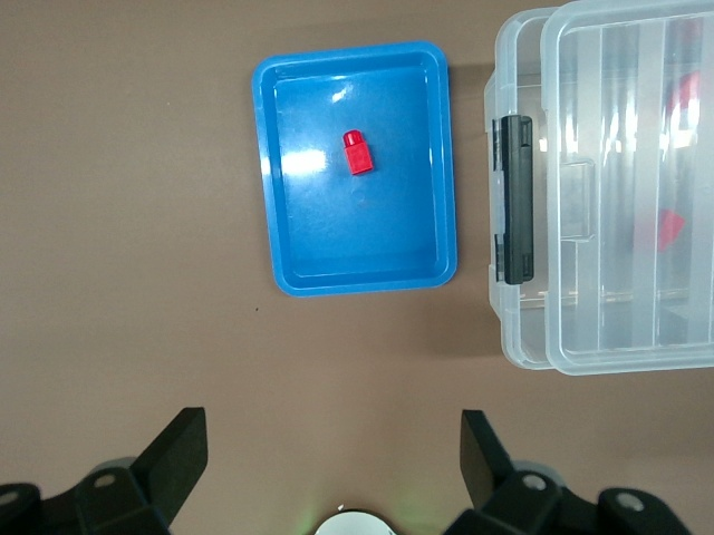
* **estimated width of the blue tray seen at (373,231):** 264 mm
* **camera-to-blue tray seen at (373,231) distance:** 638 mm
